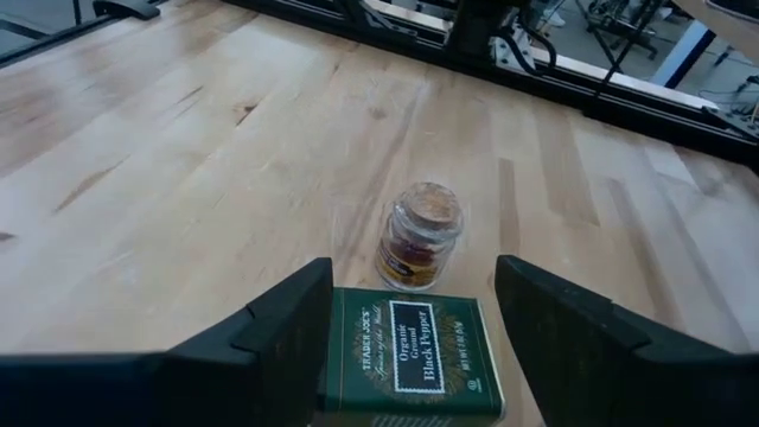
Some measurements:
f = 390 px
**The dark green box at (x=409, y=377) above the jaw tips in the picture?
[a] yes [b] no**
b

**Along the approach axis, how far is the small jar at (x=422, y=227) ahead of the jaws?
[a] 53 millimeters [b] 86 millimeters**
b

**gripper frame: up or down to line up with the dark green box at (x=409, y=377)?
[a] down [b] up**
a

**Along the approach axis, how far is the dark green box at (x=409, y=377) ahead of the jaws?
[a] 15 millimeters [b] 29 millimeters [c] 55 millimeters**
b

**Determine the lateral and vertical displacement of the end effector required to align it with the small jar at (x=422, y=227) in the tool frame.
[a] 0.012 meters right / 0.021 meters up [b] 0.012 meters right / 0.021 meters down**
b

